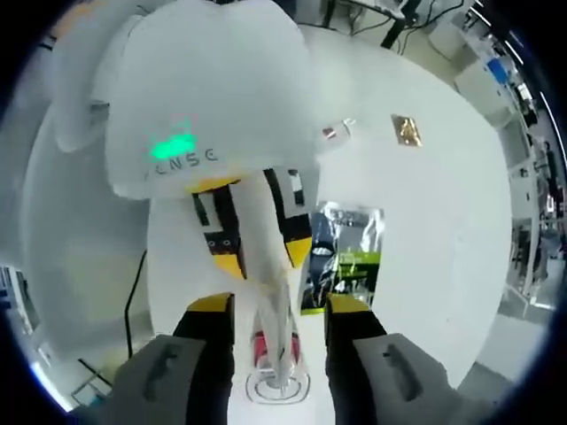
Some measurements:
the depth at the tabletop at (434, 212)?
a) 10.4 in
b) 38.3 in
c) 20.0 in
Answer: a
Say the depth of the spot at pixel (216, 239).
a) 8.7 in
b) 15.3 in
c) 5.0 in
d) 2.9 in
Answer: c
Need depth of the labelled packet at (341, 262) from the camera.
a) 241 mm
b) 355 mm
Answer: a
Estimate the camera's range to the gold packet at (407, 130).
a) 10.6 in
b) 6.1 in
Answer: a
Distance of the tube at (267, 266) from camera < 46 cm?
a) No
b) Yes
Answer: b
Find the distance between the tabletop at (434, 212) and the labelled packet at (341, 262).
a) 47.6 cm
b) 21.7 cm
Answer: b
